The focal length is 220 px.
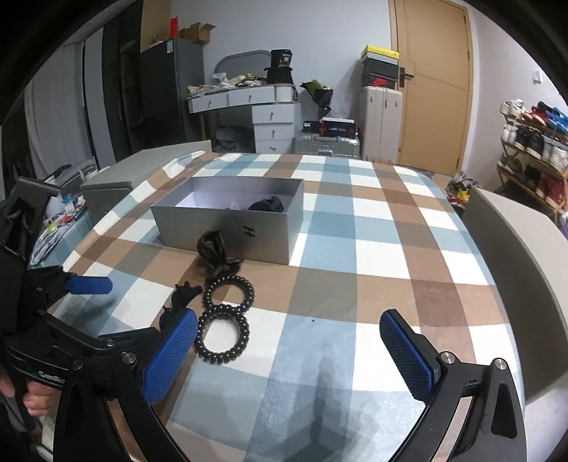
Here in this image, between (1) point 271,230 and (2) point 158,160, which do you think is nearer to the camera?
(1) point 271,230

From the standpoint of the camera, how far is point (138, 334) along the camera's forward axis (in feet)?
0.377

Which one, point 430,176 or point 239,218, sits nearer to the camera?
point 239,218

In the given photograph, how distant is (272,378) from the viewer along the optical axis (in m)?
0.145

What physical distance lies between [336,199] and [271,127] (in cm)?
150.6

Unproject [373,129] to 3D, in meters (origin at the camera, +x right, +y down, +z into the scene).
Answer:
(0.622, -0.866, 1.364)

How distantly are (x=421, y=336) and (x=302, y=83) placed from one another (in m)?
2.202

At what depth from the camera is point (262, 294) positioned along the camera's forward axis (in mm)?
212

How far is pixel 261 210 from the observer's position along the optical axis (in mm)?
269

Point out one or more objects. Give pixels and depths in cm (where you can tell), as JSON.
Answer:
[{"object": "open grey box", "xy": [227, 227], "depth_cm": 22.8}, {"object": "shoe rack", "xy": [533, 149]}]

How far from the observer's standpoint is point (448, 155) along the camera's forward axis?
5.564ft

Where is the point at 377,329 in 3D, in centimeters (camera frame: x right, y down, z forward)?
(7.8, 7.3, 17.5)

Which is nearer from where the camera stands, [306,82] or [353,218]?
[353,218]

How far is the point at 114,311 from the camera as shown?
7.21 inches

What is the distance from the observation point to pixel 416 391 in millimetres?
60

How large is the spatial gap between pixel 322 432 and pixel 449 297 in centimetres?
19.0

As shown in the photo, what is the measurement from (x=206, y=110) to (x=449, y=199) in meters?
1.982

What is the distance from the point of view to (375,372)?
14.3 centimetres
